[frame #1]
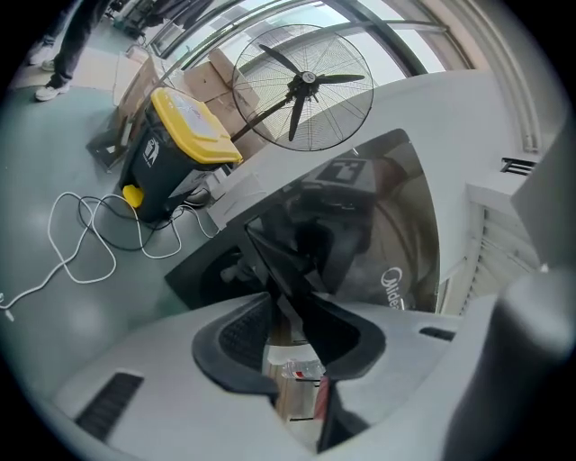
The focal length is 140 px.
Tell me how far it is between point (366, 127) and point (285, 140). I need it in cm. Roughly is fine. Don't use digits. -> Sixty-seven centimetres
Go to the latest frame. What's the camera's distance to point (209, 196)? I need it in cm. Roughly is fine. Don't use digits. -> One hundred two centimetres
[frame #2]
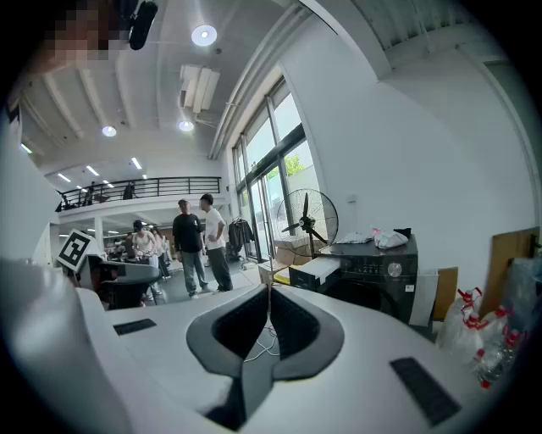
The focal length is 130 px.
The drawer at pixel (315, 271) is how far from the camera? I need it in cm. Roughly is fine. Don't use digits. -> Sixty centimetres
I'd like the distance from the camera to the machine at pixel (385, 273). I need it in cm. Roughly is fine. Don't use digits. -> Forty-four centimetres
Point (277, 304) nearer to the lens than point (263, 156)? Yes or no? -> Yes
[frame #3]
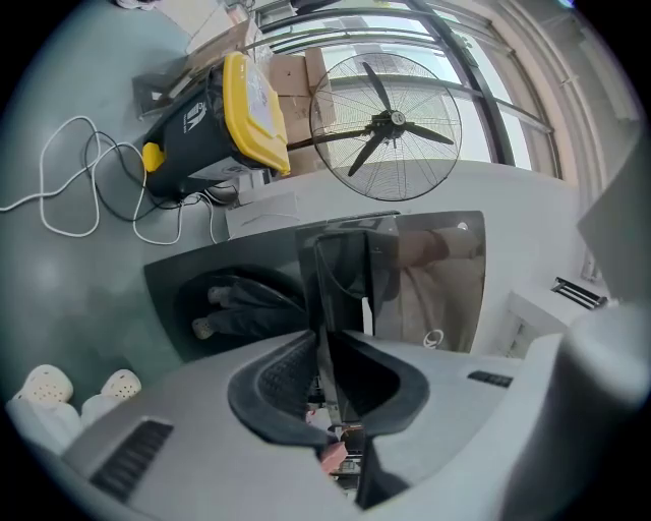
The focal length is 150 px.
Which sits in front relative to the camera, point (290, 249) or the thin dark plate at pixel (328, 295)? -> The thin dark plate at pixel (328, 295)
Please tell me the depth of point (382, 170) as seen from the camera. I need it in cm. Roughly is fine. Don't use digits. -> Seventy centimetres
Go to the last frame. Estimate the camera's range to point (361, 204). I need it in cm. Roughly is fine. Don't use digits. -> Ninety-five centimetres
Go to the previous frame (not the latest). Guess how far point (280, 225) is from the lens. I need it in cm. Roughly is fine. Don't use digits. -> Two hundred seventy-nine centimetres
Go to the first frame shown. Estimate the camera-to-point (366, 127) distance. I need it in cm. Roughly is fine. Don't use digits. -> Eighty centimetres
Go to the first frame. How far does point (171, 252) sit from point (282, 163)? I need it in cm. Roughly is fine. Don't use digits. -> Ninety-three centimetres
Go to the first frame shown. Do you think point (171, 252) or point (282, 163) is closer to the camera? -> Point (171, 252)
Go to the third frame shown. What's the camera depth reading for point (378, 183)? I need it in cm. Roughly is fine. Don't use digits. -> Seventy-one centimetres
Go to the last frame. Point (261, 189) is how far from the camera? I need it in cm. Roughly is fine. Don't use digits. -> Ninety-nine centimetres
